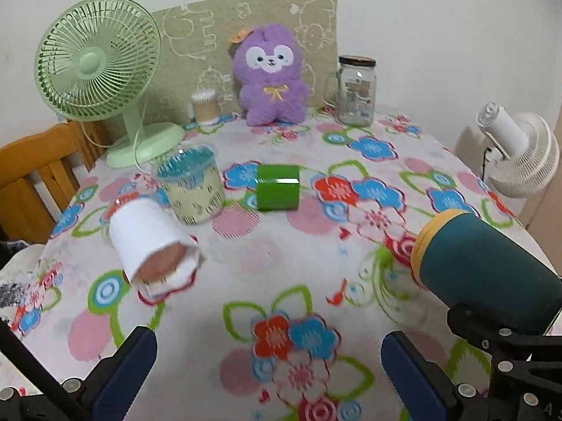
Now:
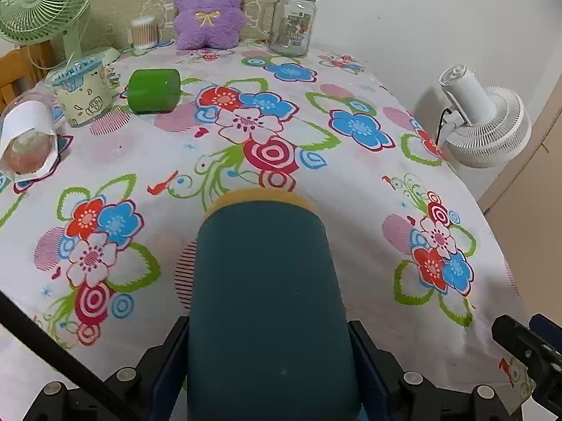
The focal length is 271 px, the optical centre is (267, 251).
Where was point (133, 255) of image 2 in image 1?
[344, 367]
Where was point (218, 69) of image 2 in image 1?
[310, 152]
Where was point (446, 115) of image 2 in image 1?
[487, 154]
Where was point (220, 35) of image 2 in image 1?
[292, 110]
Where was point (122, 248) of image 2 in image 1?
[330, 363]
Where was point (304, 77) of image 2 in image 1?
[387, 153]
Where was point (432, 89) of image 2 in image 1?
[469, 129]
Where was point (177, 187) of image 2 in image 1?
[354, 296]
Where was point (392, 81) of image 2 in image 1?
[435, 128]
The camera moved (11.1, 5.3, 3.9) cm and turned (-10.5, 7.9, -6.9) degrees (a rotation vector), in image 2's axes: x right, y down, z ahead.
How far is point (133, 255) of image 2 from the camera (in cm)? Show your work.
Same point in image 1: (344, 367)
Lens distortion: too large to triangulate
Depth by eye ≈ 16.4 cm
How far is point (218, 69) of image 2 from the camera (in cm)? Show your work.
Same point in image 1: (310, 152)
Lens distortion: too large to triangulate
Depth by eye ≈ 34.1 cm
